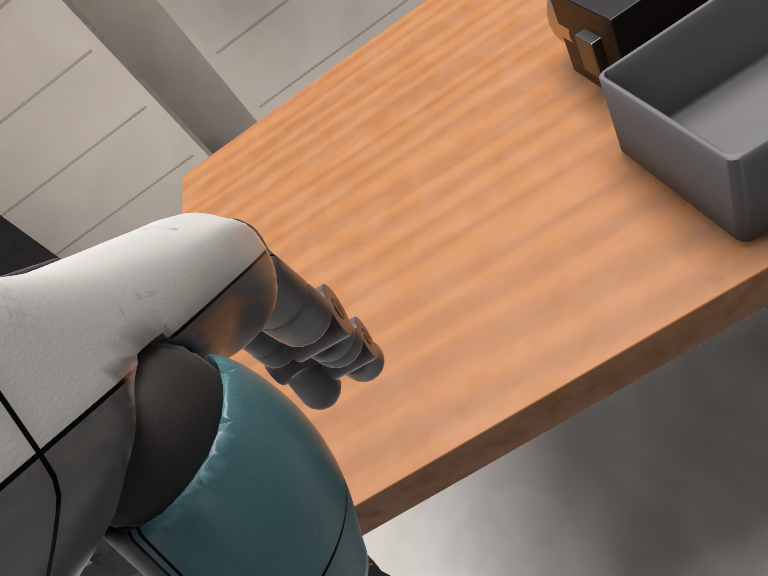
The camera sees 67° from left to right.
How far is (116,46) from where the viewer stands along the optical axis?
2.623 metres

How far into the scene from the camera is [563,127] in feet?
2.175

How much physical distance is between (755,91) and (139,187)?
2.579m

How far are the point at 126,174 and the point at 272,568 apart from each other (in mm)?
2802

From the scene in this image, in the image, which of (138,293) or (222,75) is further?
(222,75)

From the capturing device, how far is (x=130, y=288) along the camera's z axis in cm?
9.8

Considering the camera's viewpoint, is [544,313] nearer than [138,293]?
No

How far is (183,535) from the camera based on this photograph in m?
0.090

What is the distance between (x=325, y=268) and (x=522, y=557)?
811 millimetres

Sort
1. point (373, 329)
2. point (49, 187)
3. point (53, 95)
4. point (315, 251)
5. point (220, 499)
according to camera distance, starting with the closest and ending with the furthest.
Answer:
point (220, 499) < point (373, 329) < point (315, 251) < point (53, 95) < point (49, 187)

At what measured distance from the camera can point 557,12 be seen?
656mm

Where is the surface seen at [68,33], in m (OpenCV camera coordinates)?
(-1.200, -0.968, 2.207)

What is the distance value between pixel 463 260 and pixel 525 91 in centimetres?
27.4

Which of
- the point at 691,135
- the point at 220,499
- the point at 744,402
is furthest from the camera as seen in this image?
the point at 744,402

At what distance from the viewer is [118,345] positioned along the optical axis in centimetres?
8.8

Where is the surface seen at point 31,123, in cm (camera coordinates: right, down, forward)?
(-143.9, -67.1, 236.7)

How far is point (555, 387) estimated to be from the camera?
0.473 metres

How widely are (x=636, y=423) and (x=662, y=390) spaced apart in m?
0.092

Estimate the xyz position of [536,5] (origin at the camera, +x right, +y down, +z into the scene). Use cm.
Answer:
(22.6, -41.9, 86.0)

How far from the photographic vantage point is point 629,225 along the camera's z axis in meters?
0.533

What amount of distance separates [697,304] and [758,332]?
3.059 ft

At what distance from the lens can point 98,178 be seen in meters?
2.577

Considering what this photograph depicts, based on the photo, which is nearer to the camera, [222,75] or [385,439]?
[385,439]
